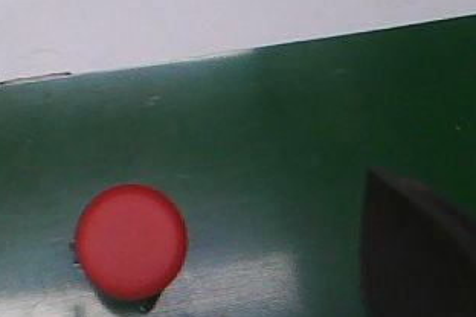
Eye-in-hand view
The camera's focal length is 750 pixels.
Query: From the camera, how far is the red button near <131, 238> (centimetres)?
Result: 26.5
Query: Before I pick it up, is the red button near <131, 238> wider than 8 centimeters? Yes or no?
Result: No.
